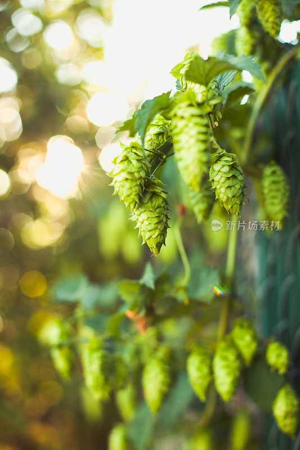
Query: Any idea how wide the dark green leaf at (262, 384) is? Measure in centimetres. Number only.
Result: 4.7
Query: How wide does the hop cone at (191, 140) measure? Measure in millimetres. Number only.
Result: 20
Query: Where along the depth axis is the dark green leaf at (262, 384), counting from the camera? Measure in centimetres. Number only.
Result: 40.8
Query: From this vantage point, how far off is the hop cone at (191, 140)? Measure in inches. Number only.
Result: 10.2
